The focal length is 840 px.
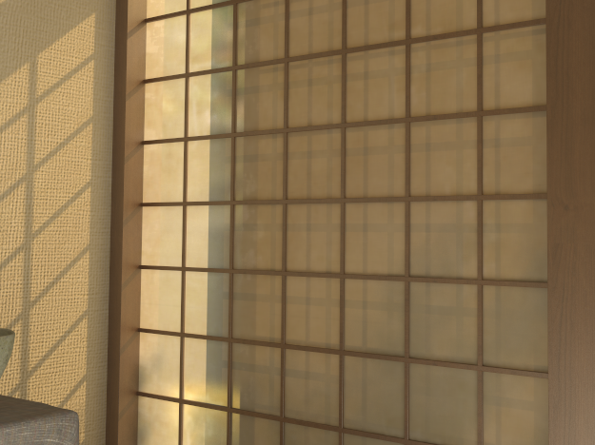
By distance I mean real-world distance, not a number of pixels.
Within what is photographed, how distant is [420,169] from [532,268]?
48 cm

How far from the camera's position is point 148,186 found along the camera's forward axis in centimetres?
344

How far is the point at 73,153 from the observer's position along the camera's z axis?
3301mm

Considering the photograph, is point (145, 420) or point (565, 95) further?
point (145, 420)

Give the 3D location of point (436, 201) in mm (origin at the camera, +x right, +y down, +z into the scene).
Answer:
(426, -65, 2564)

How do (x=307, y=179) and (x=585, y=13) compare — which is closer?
(x=585, y=13)

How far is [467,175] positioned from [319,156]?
578 millimetres

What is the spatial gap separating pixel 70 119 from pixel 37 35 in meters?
0.33

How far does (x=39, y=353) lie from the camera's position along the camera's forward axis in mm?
3200

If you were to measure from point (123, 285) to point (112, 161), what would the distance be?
50cm

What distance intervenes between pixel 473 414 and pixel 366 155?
2.87ft

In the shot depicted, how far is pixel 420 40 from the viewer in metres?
2.60

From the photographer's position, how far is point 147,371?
11.2 ft

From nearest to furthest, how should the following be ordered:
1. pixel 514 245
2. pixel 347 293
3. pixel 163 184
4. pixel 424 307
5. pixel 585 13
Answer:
pixel 585 13 < pixel 514 245 < pixel 424 307 < pixel 347 293 < pixel 163 184

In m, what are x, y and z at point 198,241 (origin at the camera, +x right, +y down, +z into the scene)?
(-0.37, 0.07, 3.24)

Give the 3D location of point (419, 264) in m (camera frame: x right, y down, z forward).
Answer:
(0.38, 0.13, 2.60)

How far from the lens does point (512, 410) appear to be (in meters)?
2.39

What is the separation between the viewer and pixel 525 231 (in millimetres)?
2369

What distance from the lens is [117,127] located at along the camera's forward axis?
11.2ft

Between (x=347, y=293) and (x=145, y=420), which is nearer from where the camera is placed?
(x=347, y=293)

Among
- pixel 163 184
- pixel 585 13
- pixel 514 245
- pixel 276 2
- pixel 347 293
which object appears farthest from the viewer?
pixel 163 184

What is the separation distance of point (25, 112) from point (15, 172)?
0.73 feet

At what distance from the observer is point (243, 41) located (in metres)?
3.11
